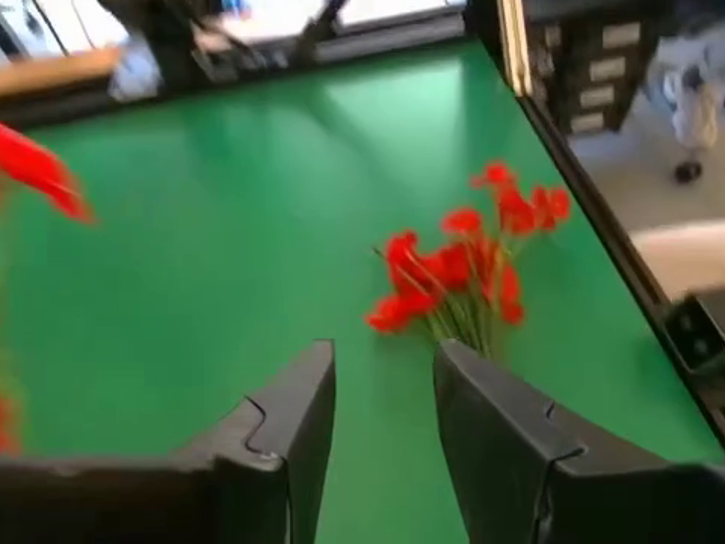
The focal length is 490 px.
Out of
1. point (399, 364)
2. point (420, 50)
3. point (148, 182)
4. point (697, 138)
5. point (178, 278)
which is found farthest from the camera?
point (697, 138)

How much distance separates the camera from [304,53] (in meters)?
0.584

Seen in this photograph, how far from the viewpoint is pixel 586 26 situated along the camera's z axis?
0.585 metres

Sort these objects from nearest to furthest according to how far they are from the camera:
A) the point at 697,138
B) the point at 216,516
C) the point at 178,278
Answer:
the point at 216,516
the point at 178,278
the point at 697,138

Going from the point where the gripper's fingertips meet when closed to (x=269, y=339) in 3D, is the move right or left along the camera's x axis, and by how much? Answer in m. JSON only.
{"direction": "left", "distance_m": 0.080}

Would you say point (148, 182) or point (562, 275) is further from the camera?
point (148, 182)

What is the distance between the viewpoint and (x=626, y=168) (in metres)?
1.285

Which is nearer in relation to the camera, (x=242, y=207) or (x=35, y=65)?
(x=242, y=207)

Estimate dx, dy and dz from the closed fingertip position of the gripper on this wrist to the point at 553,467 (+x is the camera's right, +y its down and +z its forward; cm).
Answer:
(1.7, 0.3, -5.1)

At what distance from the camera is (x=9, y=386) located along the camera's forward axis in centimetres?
38.3

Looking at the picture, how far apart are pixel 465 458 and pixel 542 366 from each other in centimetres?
29.6

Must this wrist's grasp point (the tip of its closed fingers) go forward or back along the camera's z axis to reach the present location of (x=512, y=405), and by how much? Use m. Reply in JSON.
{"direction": "back", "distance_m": 0.036}

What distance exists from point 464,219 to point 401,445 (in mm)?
206

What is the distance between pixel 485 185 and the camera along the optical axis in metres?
0.467

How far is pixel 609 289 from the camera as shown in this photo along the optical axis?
1.279 feet

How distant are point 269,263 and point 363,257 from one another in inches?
3.29

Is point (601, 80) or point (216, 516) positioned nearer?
point (216, 516)

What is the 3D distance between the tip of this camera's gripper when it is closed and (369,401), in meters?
0.254

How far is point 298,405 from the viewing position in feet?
0.234

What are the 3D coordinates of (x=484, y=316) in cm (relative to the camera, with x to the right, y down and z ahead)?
(9.3, 3.4, 38.0)

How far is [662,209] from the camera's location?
3.937 ft

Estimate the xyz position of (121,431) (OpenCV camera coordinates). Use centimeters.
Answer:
(-18.0, 11.9, 35.4)

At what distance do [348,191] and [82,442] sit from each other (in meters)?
0.310

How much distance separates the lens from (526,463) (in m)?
0.064

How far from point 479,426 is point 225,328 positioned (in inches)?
13.59

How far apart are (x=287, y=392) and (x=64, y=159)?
593mm

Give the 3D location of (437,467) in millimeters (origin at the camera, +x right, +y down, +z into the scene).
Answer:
(49, 129, 322)
